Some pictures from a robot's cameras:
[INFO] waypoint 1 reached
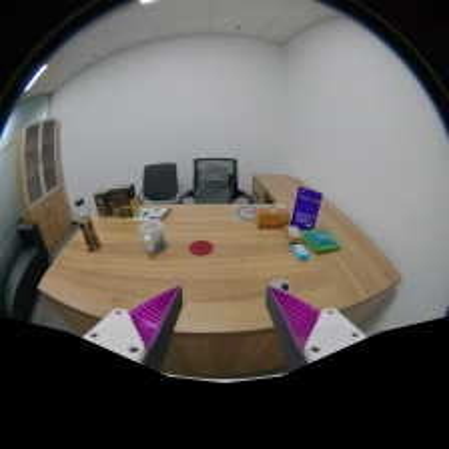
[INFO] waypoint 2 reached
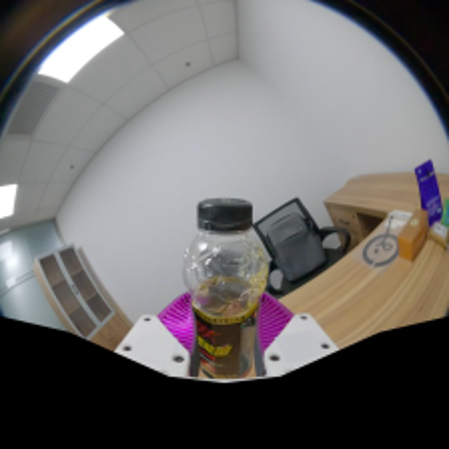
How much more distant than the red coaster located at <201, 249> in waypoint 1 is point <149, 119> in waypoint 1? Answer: Approximately 0.95m
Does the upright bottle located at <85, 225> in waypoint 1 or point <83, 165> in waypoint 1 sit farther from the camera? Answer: Point <83, 165> in waypoint 1
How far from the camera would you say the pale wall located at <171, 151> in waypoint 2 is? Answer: Approximately 1.60m
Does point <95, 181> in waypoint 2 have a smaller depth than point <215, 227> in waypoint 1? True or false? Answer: False
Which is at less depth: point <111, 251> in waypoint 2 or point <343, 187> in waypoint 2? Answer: Point <343, 187> in waypoint 2
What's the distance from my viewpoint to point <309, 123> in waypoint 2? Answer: Approximately 1.36m
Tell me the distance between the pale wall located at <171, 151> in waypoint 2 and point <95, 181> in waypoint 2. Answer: Approximately 1.13m
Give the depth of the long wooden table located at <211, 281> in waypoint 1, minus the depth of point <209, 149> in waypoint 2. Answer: -1.06m
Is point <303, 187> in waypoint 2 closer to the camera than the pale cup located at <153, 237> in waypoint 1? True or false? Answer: False
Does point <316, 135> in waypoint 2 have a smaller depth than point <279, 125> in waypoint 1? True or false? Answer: True
